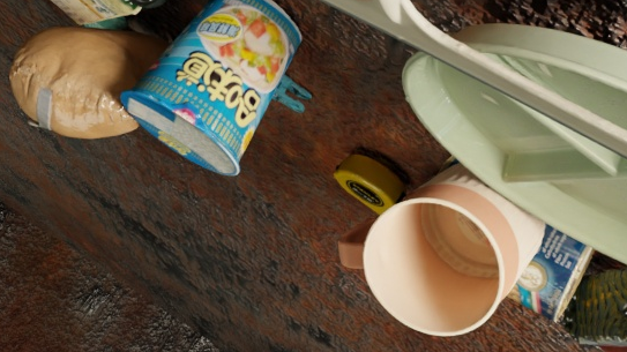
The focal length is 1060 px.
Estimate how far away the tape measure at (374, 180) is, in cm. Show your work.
Opposite edges: (342, 160), (398, 201)
Real span ≈ 5.7 cm
Apparent span = √((398 − 342)² + (201 − 160)²) = 69 px
Distance from the camera = focal length × real span ÷ apparent span = 1060 × 5.7 ÷ 69 = 87.6 cm
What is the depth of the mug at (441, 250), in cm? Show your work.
Opposite edges: (352, 231), (484, 323)
Real span ≈ 9.9 cm
Apparent span = √((484 − 352)² + (323 − 231)²) = 161 px
Distance from the camera = focal length × real span ÷ apparent span = 1060 × 9.9 ÷ 161 = 65.2 cm
